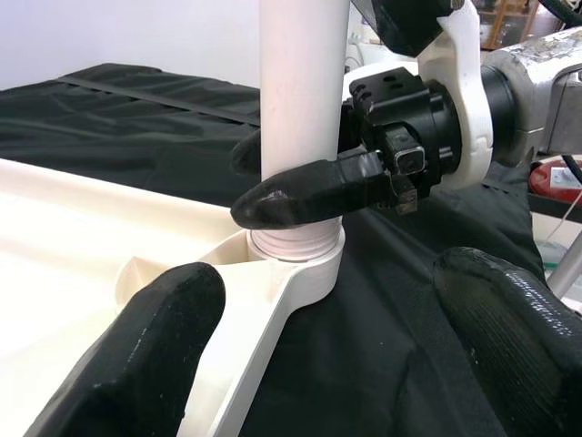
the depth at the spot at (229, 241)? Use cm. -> Roughly 21.0 cm.
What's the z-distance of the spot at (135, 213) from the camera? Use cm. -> I'd say 23.3 cm.
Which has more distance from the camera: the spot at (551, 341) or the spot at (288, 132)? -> The spot at (288, 132) is farther.
